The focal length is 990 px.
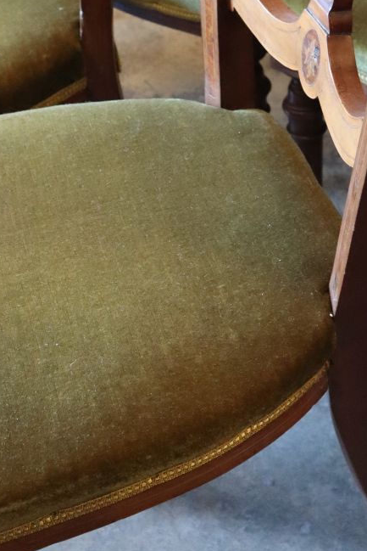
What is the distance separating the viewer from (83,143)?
0.90 metres

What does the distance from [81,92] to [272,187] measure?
0.37 metres

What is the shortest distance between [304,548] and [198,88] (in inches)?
35.7

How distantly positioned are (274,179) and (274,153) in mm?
41

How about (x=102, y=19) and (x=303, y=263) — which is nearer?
(x=303, y=263)

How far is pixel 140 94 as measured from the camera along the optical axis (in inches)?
69.9

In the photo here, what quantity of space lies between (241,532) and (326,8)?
592 millimetres

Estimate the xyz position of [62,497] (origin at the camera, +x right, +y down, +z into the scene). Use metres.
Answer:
(-0.08, 0.15, 0.69)

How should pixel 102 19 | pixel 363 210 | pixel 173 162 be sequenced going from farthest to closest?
pixel 102 19 > pixel 173 162 > pixel 363 210

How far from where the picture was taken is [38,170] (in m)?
0.87

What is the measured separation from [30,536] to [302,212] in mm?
334

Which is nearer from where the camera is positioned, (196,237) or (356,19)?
(196,237)

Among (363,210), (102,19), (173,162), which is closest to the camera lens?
(363,210)

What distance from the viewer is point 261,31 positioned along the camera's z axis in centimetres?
89

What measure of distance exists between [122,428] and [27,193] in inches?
9.7

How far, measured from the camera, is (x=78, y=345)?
0.73 m

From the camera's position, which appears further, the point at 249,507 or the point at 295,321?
the point at 249,507

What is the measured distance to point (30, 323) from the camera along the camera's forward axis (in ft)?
2.43

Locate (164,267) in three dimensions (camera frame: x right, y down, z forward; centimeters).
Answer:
(-1, -1, 78)

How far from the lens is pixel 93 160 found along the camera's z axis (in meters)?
0.88

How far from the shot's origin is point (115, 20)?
203cm

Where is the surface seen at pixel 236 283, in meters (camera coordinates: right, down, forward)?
(0.04, 0.01, 0.77)

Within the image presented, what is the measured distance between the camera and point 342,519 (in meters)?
1.12
